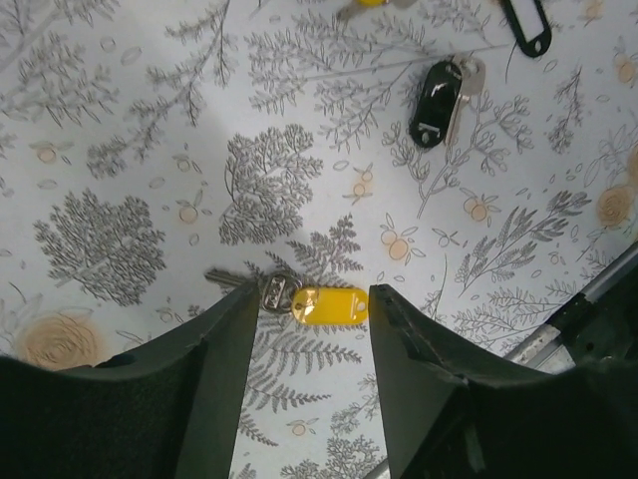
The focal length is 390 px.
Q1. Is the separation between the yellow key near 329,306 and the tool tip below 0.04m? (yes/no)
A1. No.

